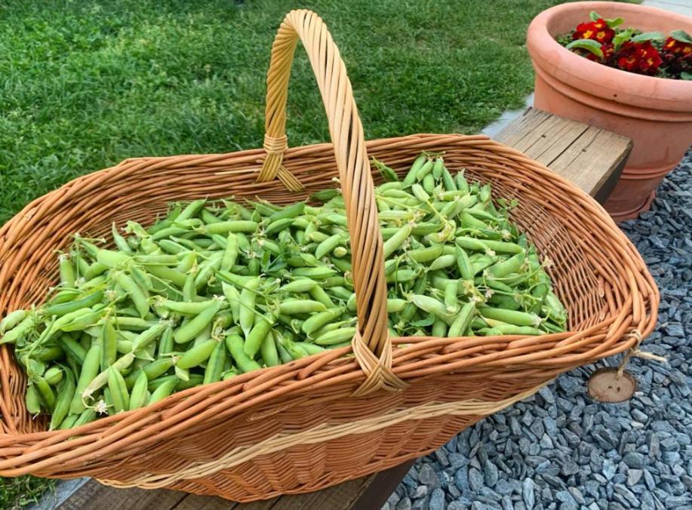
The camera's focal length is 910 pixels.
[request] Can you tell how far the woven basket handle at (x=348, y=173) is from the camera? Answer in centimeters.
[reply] Maybe 76.7 cm.
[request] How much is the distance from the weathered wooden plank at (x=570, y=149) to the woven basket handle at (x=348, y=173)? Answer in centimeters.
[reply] About 73.1 cm, straight-line.
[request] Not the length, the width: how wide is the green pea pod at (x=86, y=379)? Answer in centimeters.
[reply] 1.3 cm wide.
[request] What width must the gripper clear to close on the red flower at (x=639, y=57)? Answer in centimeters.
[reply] Approximately 5.0 cm.
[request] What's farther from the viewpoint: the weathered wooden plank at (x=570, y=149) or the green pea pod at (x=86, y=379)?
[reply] Looks like the weathered wooden plank.
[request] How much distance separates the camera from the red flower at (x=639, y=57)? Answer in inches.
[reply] The depth is 59.4 in.
